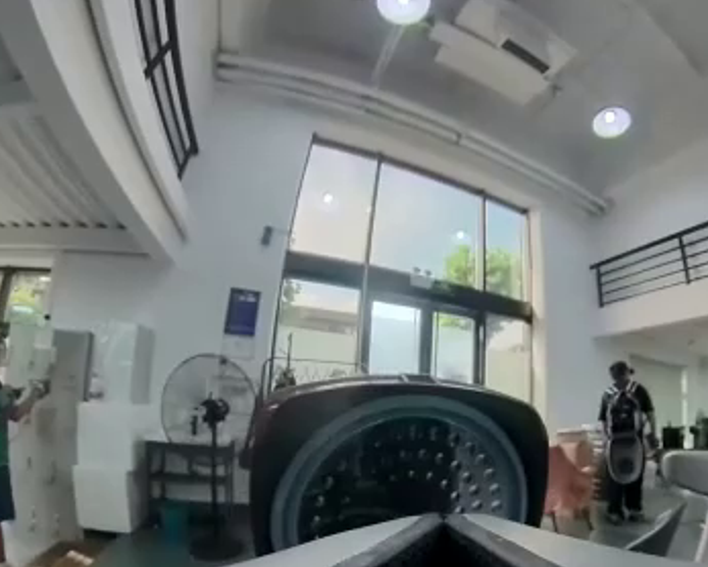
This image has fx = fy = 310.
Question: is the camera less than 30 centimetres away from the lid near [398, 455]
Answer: Yes.

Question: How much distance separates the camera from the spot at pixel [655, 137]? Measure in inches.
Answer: Around 135 inches.

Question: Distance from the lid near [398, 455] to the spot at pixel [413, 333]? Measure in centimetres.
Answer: Around 353 centimetres.

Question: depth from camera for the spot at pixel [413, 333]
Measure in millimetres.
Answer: Around 3649 millimetres.

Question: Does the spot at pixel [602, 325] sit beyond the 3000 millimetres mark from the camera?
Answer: Yes.

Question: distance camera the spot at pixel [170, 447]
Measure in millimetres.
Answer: Around 2304 millimetres.

